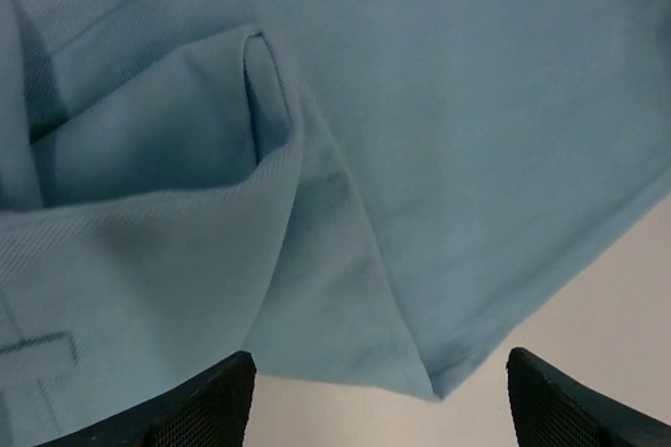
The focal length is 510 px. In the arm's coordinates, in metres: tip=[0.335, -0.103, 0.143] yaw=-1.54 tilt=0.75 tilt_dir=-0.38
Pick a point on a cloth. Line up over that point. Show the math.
Cloth: at (343, 198)
Where the gripper would land: (296, 289)
Error right in the image ≈ 0.026 m
Error up in the image ≈ 0.046 m
Image right, in the arm's axes = (cos(yaw), sin(yaw)) = (cos(-1.54), sin(-1.54)) = (0.031, -1.000)
Image up, in the arm's axes = (-sin(yaw), cos(yaw)) = (1.000, 0.031)
Move = error right * image right + error up * image up = 0.026 * (0.031, -1.000) + 0.046 * (1.000, 0.031) = (0.047, -0.025) m
Goal = tip + move = (0.335, -0.103) + (0.047, -0.025) = (0.382, -0.128) m
Length of the move = sqrt(0.047^2 + (-0.025)^2) = 0.053 m
Lined up to begin with (within 0.02 m)? 0.053 >= 0.02, so no
